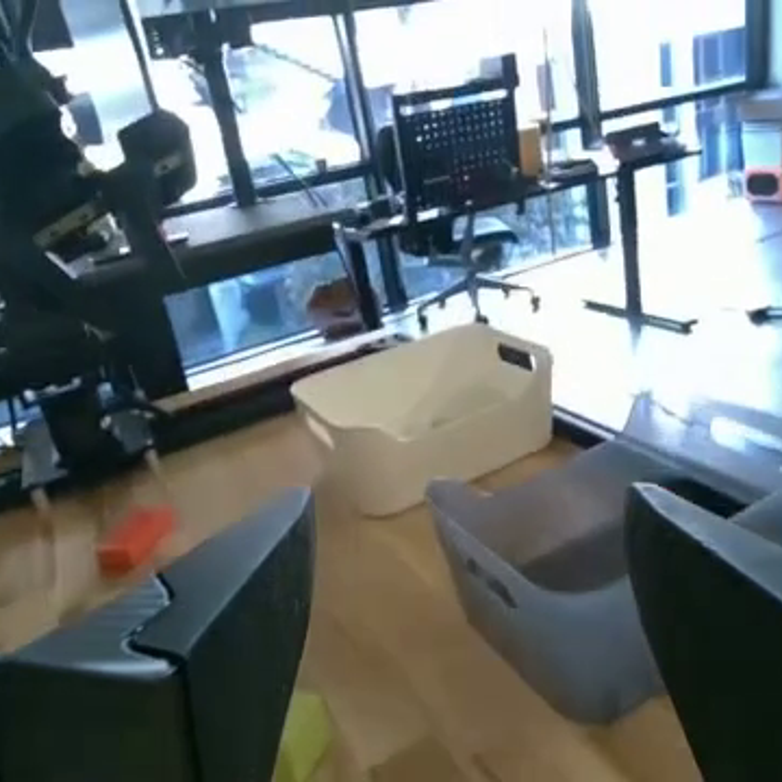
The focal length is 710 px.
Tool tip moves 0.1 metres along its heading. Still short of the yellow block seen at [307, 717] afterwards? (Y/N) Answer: Y
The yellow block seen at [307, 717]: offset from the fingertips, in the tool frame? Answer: Move the gripper 2.4 inches left, 8.1 inches down and 6.4 inches forward.
